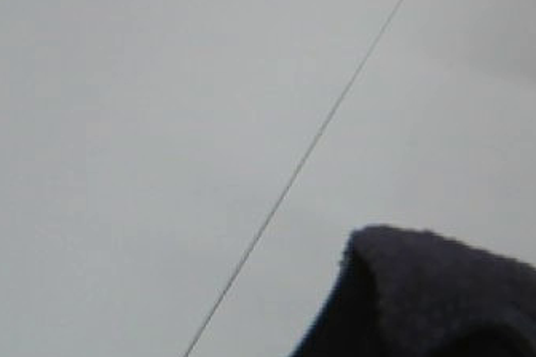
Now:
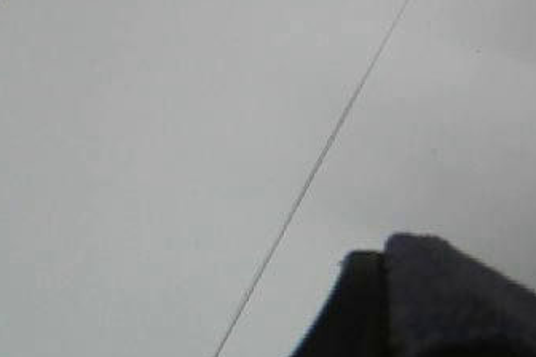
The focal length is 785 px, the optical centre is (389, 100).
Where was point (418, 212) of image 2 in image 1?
[398, 198]
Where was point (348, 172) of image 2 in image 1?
[334, 166]
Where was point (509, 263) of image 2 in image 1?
[478, 237]
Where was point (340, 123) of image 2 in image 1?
[326, 125]
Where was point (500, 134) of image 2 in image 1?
[469, 134]
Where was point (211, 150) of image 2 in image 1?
[202, 148]
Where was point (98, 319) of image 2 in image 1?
[87, 297]
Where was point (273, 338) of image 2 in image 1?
[263, 306]
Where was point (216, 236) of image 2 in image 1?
[207, 221]
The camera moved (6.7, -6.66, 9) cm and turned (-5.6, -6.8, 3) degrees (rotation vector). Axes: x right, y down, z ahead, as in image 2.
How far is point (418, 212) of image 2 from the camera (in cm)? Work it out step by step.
In image 1: (398, 198)
Lens distortion: small
With the camera's turn undone = (398, 198) rotated by (5.6, 6.8, -3) degrees = (495, 118)
Parallax in y = 118 - 212 = -94 px
Pixels from centre = 118 - 100 = 18 px
Depth = (focal length × move down - pixels from centre × move ahead) / parallax = (785 × (-6.66) - 18 × 9) / (-94) = (-5228.1 - 162) / (-94) = -5390.1 / (-94) = 57.3 cm
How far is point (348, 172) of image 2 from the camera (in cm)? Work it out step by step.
In image 1: (334, 166)
Lens distortion: small
With the camera's turn undone = (334, 166) rotated by (5.6, 6.8, -3) degrees = (429, 89)
Parallax in y = 89 - 172 = -83 px
Pixels from centre = 89 - 100 = -11 px
Depth = (focal length × move down - pixels from centre × move ahead) / parallax = (785 × (-6.66) - (-11) × 9) / (-83) = (-5228.1 - (-99)) / (-83) = -5129.1 / (-83) = 61.8 cm
